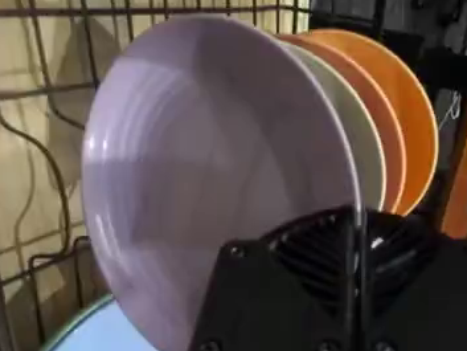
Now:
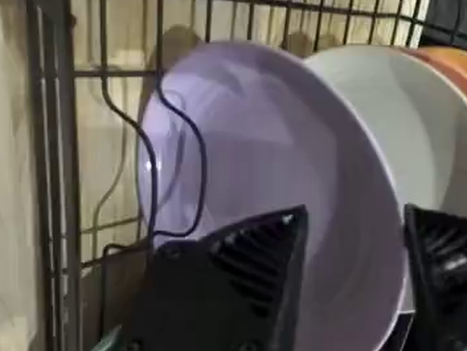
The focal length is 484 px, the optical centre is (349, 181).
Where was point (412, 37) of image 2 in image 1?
[297, 24]
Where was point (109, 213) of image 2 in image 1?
[29, 230]
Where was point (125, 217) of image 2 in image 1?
[46, 231]
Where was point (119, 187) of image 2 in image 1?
[34, 205]
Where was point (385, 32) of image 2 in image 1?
[271, 23]
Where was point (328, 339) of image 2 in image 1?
hidden
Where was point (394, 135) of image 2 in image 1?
hidden
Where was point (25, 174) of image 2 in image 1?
out of view
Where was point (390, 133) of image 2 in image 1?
hidden
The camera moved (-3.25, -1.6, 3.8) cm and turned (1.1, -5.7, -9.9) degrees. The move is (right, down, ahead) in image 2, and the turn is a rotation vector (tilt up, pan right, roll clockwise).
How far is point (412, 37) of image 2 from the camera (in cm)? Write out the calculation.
In image 1: (297, 24)
Lens distortion: small
With the camera's turn undone = (297, 24) rotated by (-1.1, 5.7, 9.9) degrees = (372, 32)
Parallax in x = 372 − 412 = -40 px
Pixels from centre = 372 − 349 = 23 px
Depth = (focal length × move right − pixels from centre × move ahead) / parallax = (484 × (-3.25) − 23 × 3.8) / (-40) = (-1573 − 87.4) / (-40) = -1660.4 / (-40) = 41.5 cm
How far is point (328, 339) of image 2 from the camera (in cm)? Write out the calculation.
In image 1: hidden, so can't triangulate
Depth ≈ 23.0 cm
